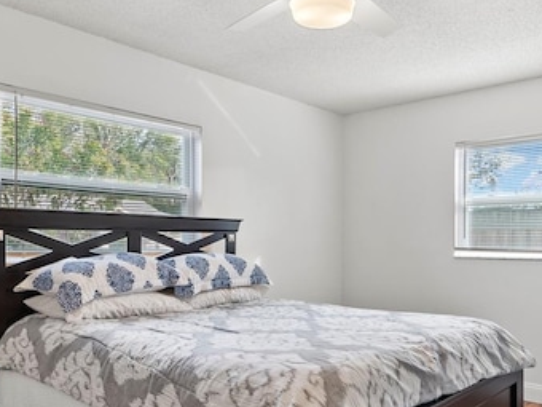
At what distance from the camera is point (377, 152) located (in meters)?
4.80

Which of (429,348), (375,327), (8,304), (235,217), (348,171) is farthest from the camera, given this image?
(348,171)

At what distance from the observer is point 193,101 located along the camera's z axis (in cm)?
386

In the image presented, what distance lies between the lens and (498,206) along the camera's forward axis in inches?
159

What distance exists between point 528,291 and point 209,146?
262 centimetres

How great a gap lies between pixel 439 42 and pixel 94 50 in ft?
6.91

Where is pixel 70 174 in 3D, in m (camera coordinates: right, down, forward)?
(-1.19, -0.16, 3.27)

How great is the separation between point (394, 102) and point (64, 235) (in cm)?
293

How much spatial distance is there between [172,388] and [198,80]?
8.76ft

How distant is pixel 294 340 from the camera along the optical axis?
1962 millimetres

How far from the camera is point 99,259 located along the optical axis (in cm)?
285

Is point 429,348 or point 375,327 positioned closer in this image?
point 429,348

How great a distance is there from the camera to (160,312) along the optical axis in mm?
2751

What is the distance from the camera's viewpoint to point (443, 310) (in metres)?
4.19

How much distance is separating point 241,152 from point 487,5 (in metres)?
2.07

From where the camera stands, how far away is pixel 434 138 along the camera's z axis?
4.39 meters

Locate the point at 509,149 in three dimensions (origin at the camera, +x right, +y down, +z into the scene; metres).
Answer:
(1.90, -0.43, 4.02)

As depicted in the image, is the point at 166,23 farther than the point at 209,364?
Yes

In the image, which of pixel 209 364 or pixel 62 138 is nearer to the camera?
pixel 209 364

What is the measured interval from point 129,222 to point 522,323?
9.54ft

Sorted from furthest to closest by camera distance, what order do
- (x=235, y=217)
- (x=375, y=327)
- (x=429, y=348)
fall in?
(x=235, y=217)
(x=375, y=327)
(x=429, y=348)

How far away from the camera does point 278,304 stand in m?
3.14

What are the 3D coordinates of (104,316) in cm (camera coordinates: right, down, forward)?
(-80, 56, 257)
